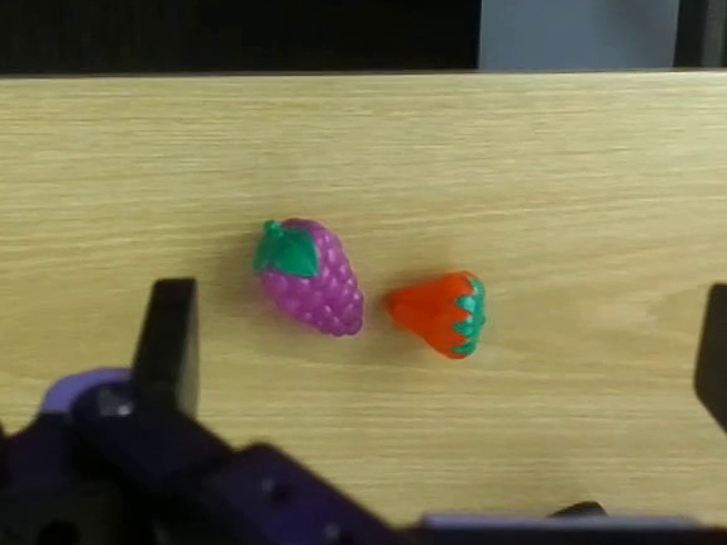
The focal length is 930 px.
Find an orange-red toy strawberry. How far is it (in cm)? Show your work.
Pixel: (430, 312)
Endpoints: (388, 314), (484, 314)
Span in the image = 484 − 388 = 96 px
True span ≈ 5.1 cm
Distance = focal length × true span / span in the image = 930 × 5.1 / 96 = 49.4 cm
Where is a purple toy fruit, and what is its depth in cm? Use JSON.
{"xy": [319, 288], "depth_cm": 46.4}
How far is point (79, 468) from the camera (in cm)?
11.2
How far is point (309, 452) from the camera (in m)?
0.528
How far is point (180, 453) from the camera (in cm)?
10.5
